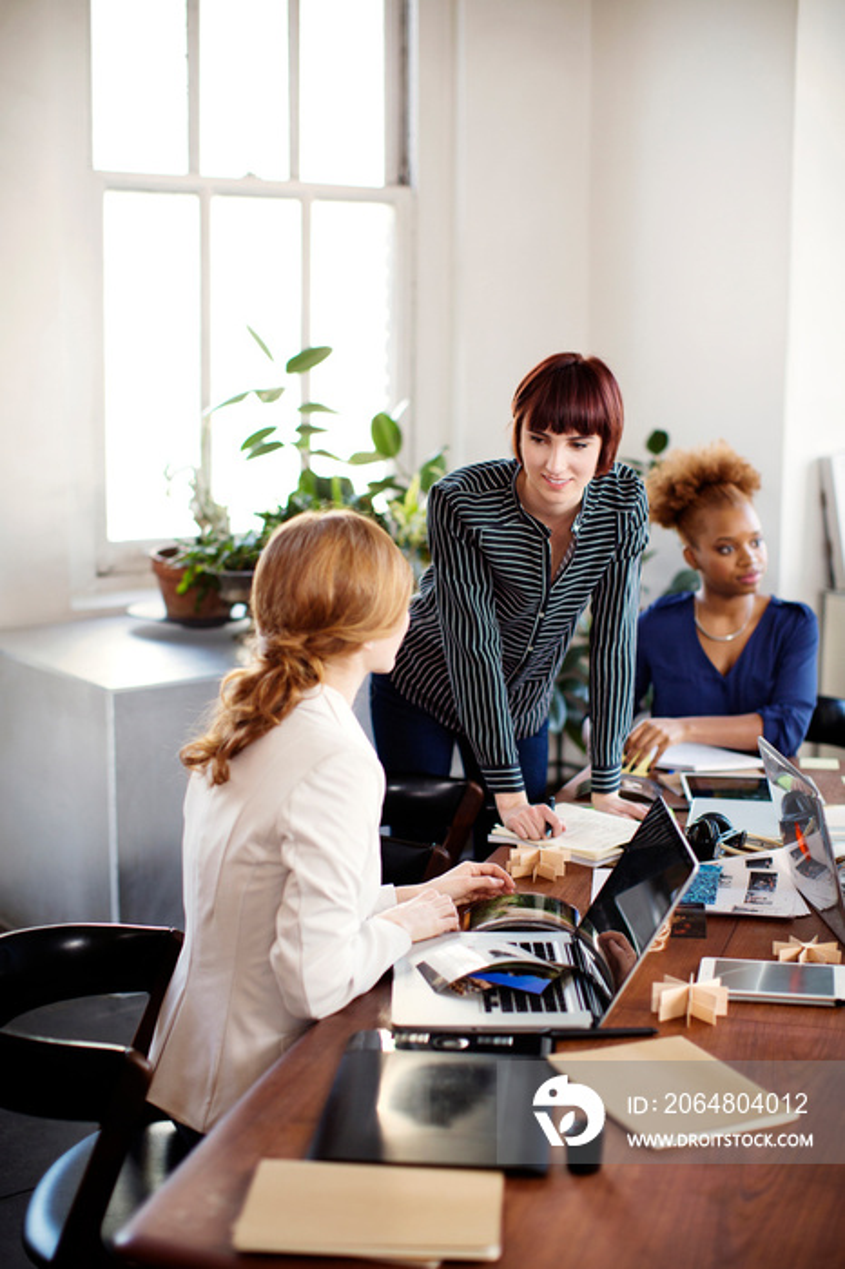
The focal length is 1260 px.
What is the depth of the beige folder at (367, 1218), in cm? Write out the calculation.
Endpoints: (242, 1206), (502, 1219)
True size ≈ 21.6 cm
Apparent size = √((502 - 242)² + (1219 - 1206)²) = 260 px
Depth = focal length · true size / apparent size = 1260 · 21.6 / 260 = 104.7 cm
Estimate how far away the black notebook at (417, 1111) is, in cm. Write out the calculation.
Endpoints: (315, 1131), (549, 1145)
True size ≈ 22.4 cm
Apparent size = √((549 - 315)² + (1145 - 1131)²) = 234 px
Depth = focal length · true size / apparent size = 1260 · 22.4 / 234 = 120.6 cm
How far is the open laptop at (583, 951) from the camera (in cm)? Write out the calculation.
Endpoints: (393, 1026), (689, 847)
True size ≈ 40.6 cm
Apparent size = √((689 - 393)² + (1026 - 847)²) = 346 px
Depth = focal length · true size / apparent size = 1260 · 40.6 / 346 = 147.8 cm
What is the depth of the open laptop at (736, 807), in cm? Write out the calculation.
Endpoints: (687, 814), (777, 814)
True size ≈ 16.3 cm
Apparent size = 777 - 687 = 90 px
Depth = focal length · true size / apparent size = 1260 · 16.3 / 90 = 228.2 cm
